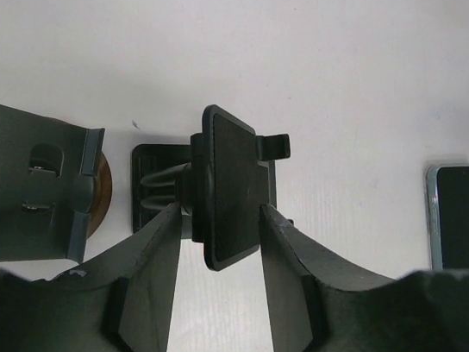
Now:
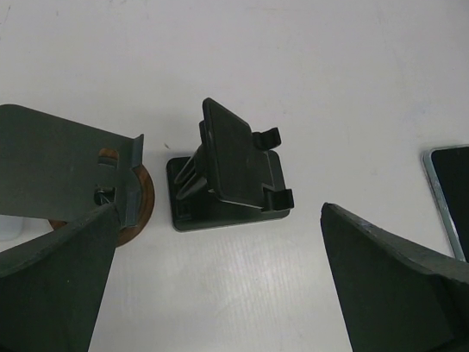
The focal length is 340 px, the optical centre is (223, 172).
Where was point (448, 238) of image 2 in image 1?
[431, 263]
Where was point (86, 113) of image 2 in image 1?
[23, 61]
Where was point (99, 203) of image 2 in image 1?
[28, 230]
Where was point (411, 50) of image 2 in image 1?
[442, 39]
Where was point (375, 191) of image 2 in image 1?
[371, 207]
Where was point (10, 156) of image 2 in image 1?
out of view
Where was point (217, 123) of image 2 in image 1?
[220, 148]
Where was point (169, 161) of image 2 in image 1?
[136, 148]
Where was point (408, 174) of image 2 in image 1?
[408, 189]
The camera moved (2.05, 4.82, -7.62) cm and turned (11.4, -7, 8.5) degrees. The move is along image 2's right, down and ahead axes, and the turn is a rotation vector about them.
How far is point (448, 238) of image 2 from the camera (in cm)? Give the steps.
In image 1: (431, 263)
Lens distortion: small
Without the rotation = (431, 263) rotated by (-11.4, 7, -8.5) degrees = (531, 311)
Shift in x = 531 - 448 = 83 px
Pixels from centre = 531 - 223 = 308 px
Depth = (focal length · move right - pixels from centre · move ahead) / shift = (340 · 2.05 - 308 · (-7.62)) / 83 = (697 - (-2346.96)) / 83 = 3043.96 / 83 = 36.7 cm
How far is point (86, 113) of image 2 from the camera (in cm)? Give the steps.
In image 1: (23, 61)
Lens distortion: small
Without the rotation = (23, 61) rotated by (-11.4, 7, -8.5) degrees = (73, 161)
Shift in y = 161 - 113 = 48 px
Pixels from centre = 161 - 172 = -11 px
Depth = (focal length · move down - pixels from centre · move ahead) / shift = (340 · 4.82 - (-11) · (-7.62)) / 48 = (1638.8 - 83.82) / 48 = 1554.98 / 48 = 32.4 cm
